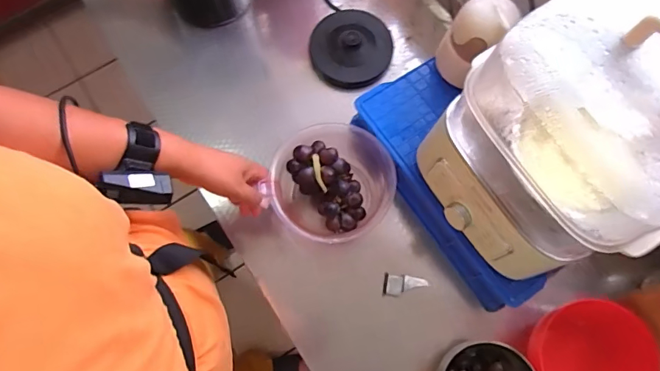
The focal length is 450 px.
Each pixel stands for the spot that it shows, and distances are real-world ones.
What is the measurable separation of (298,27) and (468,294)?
20.60 inches

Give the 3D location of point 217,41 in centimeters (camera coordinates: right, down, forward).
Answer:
(-20.0, -25.6, 79.2)

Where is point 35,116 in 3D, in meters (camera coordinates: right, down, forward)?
(-0.265, -0.062, 0.400)

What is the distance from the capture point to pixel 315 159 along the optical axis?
603mm

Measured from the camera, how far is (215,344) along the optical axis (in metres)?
0.461

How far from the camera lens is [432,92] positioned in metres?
0.653

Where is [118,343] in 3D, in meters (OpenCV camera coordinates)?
(-0.131, 0.098, 0.276)

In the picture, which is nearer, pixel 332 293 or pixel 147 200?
pixel 147 200

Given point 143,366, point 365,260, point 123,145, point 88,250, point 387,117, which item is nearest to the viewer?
point 88,250

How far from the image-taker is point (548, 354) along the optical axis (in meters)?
0.639

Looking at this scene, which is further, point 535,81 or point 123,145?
point 123,145

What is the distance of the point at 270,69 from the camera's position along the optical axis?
0.789 metres

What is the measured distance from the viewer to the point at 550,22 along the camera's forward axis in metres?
0.373

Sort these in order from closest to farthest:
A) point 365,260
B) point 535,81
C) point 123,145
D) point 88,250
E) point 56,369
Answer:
1. point 56,369
2. point 88,250
3. point 535,81
4. point 123,145
5. point 365,260

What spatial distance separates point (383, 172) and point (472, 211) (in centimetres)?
13.2

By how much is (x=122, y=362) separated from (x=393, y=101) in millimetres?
491

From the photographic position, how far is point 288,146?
625mm

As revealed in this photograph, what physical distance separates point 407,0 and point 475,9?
0.838ft

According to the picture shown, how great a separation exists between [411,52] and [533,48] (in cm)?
41.5

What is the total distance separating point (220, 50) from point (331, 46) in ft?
0.665

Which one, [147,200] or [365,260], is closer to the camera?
[147,200]

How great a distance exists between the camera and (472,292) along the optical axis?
0.653 metres

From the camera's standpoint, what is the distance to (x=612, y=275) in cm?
71.8
